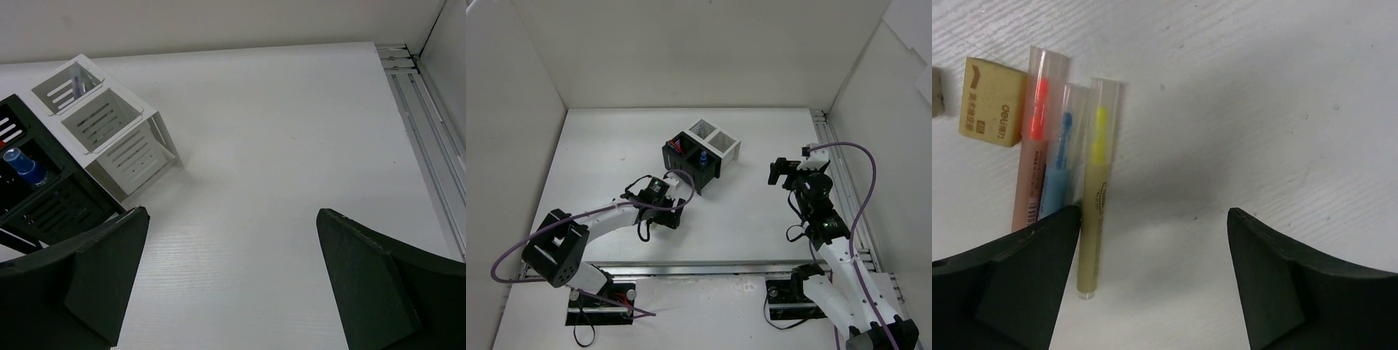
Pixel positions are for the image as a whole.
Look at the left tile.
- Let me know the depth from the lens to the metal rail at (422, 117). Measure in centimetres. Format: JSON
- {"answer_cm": 48.1}
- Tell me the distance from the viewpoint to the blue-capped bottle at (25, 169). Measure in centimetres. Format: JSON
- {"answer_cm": 30.6}
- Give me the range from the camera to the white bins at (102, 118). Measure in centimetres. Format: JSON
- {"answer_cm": 39.1}
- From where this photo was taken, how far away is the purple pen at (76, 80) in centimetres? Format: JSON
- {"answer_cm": 41.6}
